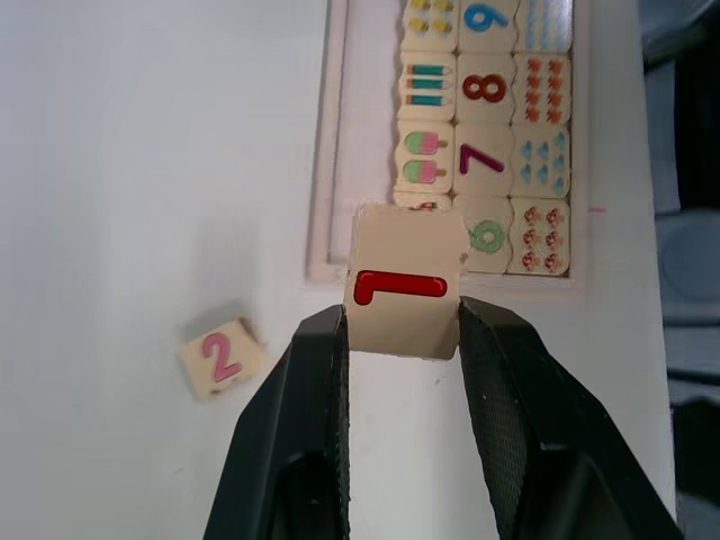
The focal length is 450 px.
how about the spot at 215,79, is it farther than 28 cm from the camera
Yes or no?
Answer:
No
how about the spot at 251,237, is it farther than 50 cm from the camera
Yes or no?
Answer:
No
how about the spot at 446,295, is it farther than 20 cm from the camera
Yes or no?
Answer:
No
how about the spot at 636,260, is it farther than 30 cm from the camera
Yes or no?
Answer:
No
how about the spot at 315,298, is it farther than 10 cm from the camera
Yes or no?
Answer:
Yes
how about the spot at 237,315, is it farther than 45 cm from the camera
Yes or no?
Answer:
No
